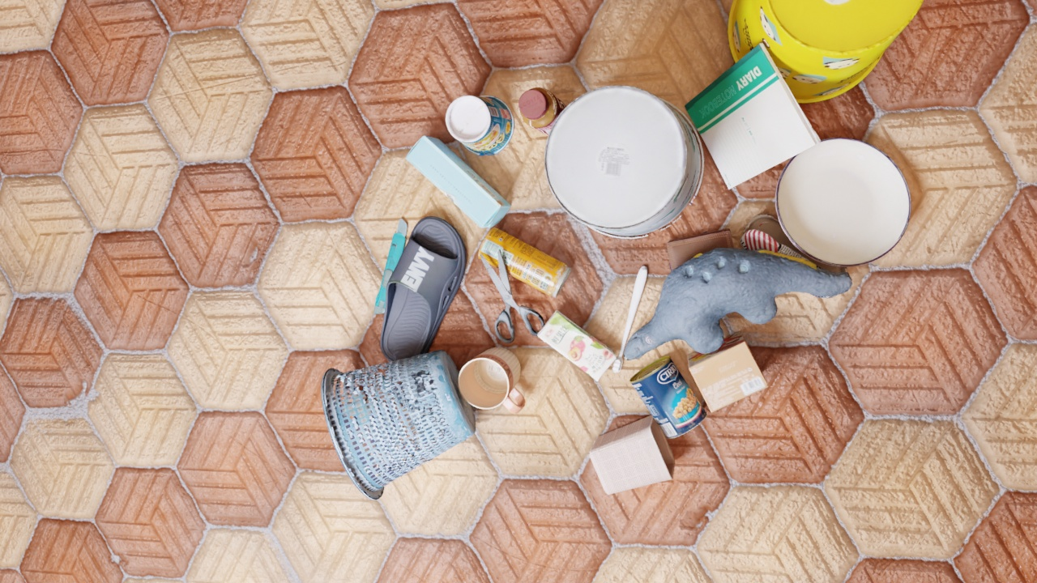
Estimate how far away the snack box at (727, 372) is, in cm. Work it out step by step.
Edge pixels: (697, 386), (754, 359)
Physical size parallel to the image plane ≈ 9.8 cm
Apparent size = √((754 - 697)² + (386 - 359)²) = 63 px
Focal length ≈ 740 px
Depth = focal length · physical size / apparent size = 740 · 9.8 / 63 = 115.1 cm
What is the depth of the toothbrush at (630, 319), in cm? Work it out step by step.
Edge pixels: (644, 265), (616, 372)
Physical size parallel to the image plane ≈ 18.0 cm
Apparent size = √((644 - 616)² + (372 - 265)²) = 111 px
Depth = focal length · physical size / apparent size = 740 · 18.0 / 111 = 120.0 cm
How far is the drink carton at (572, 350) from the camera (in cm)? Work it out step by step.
Edge pixels: (546, 322), (608, 368)
Physical size parallel to the image plane ≈ 12.5 cm
Apparent size = √((608 - 546)² + (368 - 322)²) = 77 px
Depth = focal length · physical size / apparent size = 740 · 12.5 / 77 = 120.1 cm
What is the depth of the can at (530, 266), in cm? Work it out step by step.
Edge pixels: (483, 241), (563, 284)
Physical size parallel to the image plane ≈ 14.7 cm
Apparent size = √((563 - 483)² + (284 - 241)²) = 91 px
Depth = focal length · physical size / apparent size = 740 · 14.7 / 91 = 119.5 cm
